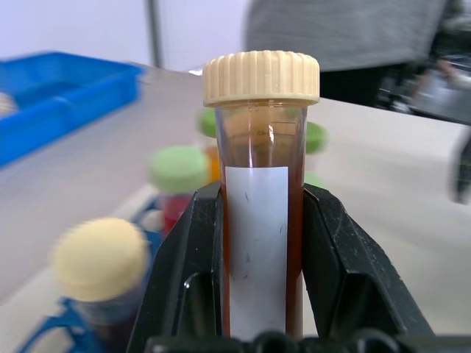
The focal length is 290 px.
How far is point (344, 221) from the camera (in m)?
0.070
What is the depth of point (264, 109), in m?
0.073
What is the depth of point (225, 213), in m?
0.083
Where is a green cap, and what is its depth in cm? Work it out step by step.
Pixel: (179, 169)
Edge pixels: (149, 169), (208, 169)
Span in the image = 208 − 149 = 59 px
Physical span ≈ 3.6 cm
Distance = focal length × physical span / span in the image = 290 × 3.6 / 59 = 17.7 cm
